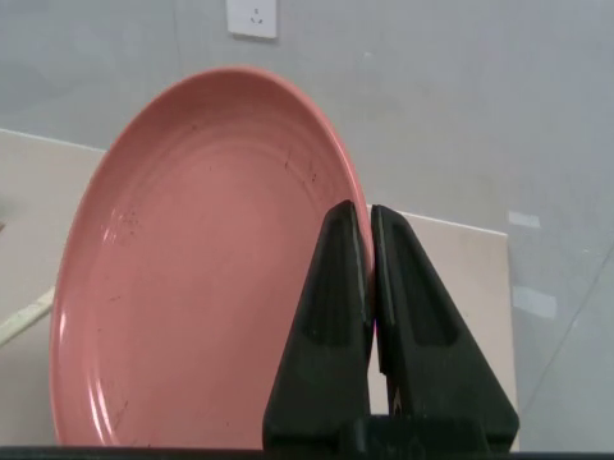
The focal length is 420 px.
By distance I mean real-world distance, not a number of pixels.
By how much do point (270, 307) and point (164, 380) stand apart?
0.068 metres

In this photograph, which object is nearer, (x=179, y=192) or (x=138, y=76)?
(x=179, y=192)

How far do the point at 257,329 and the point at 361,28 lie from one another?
0.592m

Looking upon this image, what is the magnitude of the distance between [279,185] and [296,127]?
0.080 feet

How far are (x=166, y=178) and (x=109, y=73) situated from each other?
0.757 meters

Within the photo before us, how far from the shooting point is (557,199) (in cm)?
67.2

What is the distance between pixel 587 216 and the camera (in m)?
0.670

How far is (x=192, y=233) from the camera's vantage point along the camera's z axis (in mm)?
202

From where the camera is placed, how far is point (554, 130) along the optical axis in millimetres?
619

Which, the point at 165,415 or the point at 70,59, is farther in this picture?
the point at 70,59

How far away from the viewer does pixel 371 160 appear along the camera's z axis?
749 mm

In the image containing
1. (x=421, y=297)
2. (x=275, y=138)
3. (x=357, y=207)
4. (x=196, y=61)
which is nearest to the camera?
(x=421, y=297)

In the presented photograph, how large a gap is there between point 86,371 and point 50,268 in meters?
0.496

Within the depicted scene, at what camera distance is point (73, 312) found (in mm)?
216

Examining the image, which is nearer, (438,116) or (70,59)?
(438,116)

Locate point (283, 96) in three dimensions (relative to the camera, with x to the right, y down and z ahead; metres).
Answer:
(-0.009, -0.052, 0.164)

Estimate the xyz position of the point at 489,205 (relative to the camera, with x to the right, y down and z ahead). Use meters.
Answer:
(0.319, -0.044, 0.717)

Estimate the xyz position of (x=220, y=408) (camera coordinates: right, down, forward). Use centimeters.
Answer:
(-3.4, 7.1, 17.0)

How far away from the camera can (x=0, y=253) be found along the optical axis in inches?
25.83

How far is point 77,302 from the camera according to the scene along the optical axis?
218 millimetres

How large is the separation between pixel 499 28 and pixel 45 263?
29.04 inches

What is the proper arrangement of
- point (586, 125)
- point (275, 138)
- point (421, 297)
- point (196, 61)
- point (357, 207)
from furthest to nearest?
1. point (196, 61)
2. point (586, 125)
3. point (275, 138)
4. point (357, 207)
5. point (421, 297)

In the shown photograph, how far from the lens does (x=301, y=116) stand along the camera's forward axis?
0.161 m
